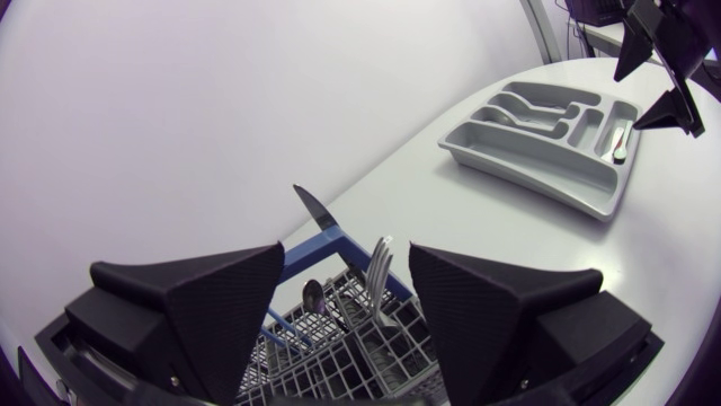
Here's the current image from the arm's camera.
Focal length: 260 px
camera-to-point x=451, y=192 distance ... 17.3 in
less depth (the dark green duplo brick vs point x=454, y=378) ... Not in this picture
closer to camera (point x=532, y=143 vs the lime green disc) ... Not in the image
pixel of the fork ... x=381, y=268
less depth (point x=435, y=40 vs point x=414, y=228) ... Point x=414, y=228
basket (x, y) ... x=350, y=355
